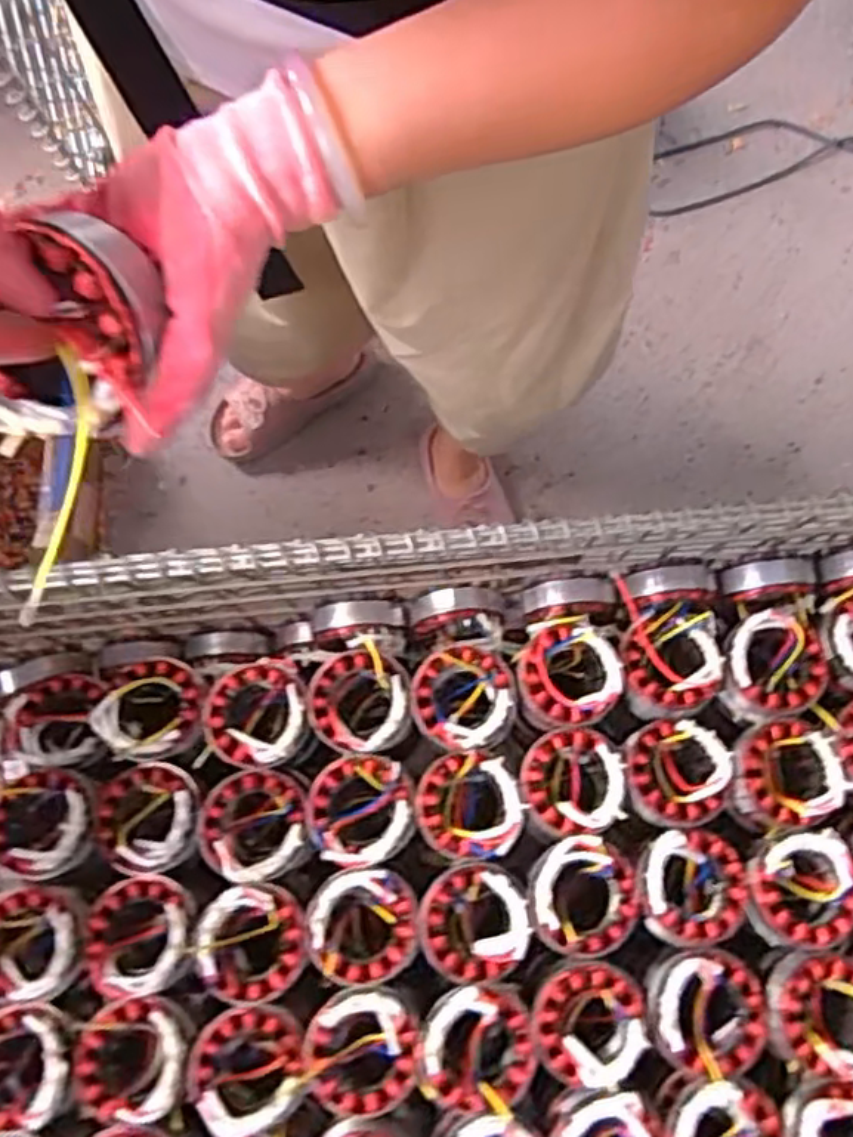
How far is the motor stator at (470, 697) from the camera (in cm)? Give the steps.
Edge pixels: (462, 643), (462, 751)
Physical size ≈ 9.3 cm
Apparent size = 751 − 643 = 108 px
Focal length ≈ 880 px
Depth = focal length × physical size / apparent size = 880 × 9.3 / 108 = 75.8 cm
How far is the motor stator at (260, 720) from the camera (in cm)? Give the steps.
Edge pixels: (263, 658), (263, 768)
Physical size ≈ 9.5 cm
Apparent size = 768 − 658 = 110 px
Depth = focal length × physical size / apparent size = 880 × 9.5 / 110 = 76.0 cm
